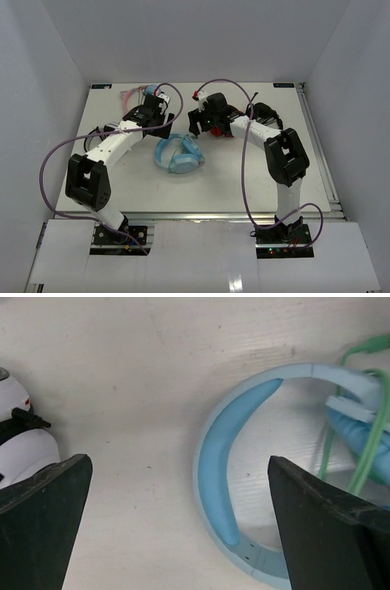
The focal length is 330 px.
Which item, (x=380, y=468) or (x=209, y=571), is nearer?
(x=380, y=468)

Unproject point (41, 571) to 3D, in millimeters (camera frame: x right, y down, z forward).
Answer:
(-48, 40, 103)

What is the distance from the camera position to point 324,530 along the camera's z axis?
0.299 ft

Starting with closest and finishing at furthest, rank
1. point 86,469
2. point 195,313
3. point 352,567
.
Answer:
point 352,567
point 86,469
point 195,313

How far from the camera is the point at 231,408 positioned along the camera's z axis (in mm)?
256

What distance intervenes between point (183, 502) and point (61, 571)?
0.206 meters

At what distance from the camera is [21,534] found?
9.0 centimetres

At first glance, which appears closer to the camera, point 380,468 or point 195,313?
point 380,468

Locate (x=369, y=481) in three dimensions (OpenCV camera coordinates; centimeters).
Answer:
(15.7, 3.4, 29.7)

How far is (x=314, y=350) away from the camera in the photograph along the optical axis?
285mm

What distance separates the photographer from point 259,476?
12.18 inches

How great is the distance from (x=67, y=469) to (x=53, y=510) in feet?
0.063

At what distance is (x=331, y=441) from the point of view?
11.69 inches

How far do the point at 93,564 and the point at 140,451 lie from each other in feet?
0.432

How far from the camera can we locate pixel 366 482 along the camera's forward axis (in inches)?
11.75

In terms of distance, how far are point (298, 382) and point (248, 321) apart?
0.232 feet

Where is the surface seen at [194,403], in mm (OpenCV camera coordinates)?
(0, -37, 304)

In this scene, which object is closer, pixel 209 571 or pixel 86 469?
pixel 86 469

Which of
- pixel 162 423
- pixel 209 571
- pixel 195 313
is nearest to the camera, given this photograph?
pixel 195 313

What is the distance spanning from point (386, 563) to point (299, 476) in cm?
5.7

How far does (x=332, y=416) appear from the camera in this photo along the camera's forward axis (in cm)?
23.5

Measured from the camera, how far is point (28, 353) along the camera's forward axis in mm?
311

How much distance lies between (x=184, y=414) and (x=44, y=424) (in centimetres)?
12.3
